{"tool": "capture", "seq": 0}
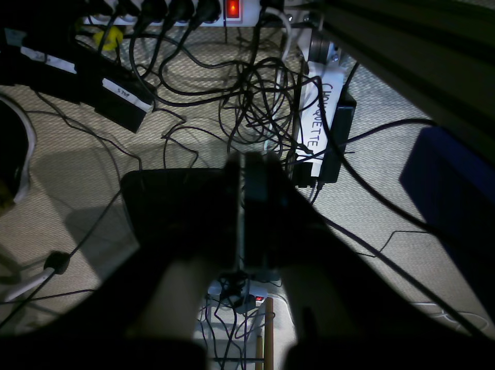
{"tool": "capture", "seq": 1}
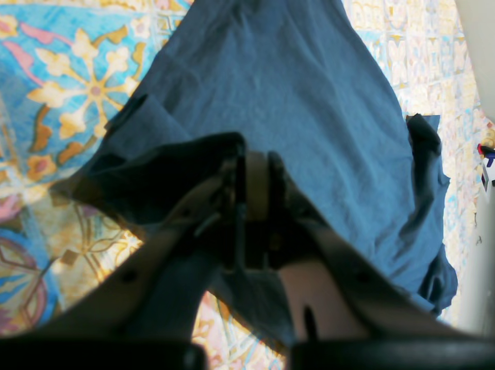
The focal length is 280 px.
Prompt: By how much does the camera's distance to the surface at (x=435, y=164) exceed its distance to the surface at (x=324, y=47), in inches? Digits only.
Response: 5.5

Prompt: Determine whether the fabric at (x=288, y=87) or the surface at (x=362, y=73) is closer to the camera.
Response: fabric at (x=288, y=87)

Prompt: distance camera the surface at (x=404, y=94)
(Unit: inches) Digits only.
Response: 17.4

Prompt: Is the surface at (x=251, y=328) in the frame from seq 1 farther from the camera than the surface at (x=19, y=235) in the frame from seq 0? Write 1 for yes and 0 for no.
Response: 0

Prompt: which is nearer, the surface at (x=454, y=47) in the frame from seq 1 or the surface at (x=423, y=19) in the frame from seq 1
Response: surface at (x=423, y=19) in the frame from seq 1

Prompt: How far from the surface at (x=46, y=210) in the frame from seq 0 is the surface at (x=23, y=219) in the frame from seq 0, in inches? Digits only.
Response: 3.1

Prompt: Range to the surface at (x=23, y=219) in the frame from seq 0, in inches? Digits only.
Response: 26.8

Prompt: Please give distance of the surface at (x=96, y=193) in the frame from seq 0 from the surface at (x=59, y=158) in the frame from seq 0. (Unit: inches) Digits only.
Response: 3.9

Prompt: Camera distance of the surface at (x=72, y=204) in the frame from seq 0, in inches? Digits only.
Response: 25.4

